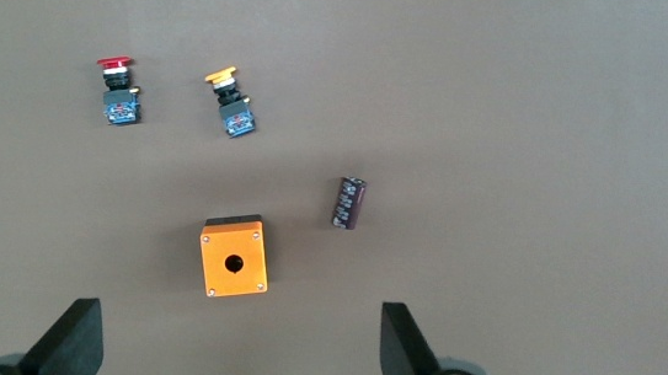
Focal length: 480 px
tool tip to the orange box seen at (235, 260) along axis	39 centimetres
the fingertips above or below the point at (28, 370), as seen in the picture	above
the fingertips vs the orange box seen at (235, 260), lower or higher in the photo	lower
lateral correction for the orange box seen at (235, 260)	left by 4 centimetres
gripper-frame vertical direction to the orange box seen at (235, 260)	down
